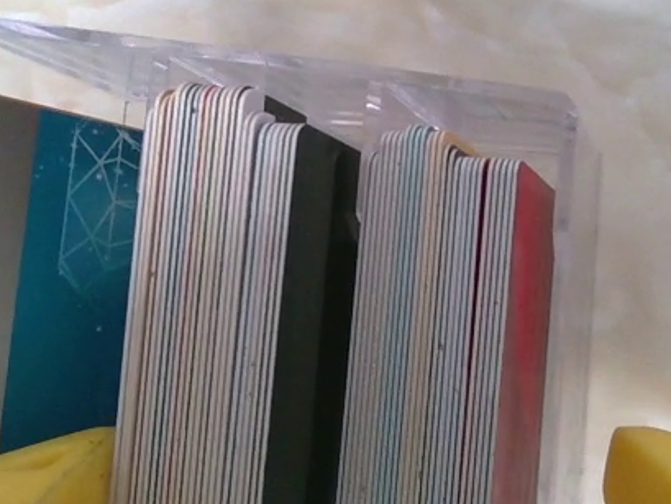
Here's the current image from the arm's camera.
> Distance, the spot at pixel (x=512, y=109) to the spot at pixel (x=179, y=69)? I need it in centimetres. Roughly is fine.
roughly 8 centimetres
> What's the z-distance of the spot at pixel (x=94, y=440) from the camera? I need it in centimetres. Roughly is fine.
roughly 9 centimetres
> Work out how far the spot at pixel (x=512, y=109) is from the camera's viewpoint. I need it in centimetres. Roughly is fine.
roughly 15 centimetres
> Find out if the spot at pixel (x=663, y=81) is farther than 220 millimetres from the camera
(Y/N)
N
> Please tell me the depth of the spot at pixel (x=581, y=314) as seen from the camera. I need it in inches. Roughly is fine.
roughly 6 inches
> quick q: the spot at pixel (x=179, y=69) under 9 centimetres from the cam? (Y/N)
N
